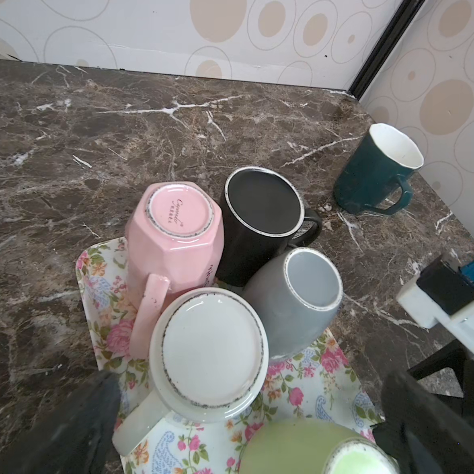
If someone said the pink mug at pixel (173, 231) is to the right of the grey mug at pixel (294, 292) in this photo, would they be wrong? yes
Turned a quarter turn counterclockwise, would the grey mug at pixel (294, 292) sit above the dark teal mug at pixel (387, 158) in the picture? no
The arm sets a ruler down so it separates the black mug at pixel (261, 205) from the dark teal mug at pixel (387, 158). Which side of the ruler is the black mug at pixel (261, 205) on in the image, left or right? left
